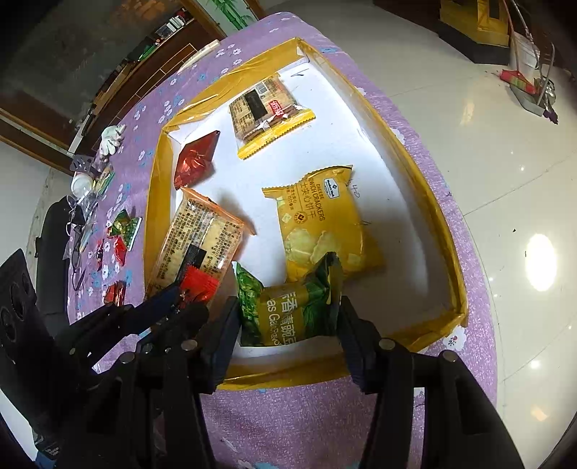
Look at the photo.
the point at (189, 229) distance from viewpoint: 159 millimeters.
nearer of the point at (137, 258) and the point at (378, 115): The point at (378, 115).
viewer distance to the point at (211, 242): 166 millimeters.
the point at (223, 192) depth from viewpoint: 213 millimeters.
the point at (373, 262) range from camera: 125 millimeters.
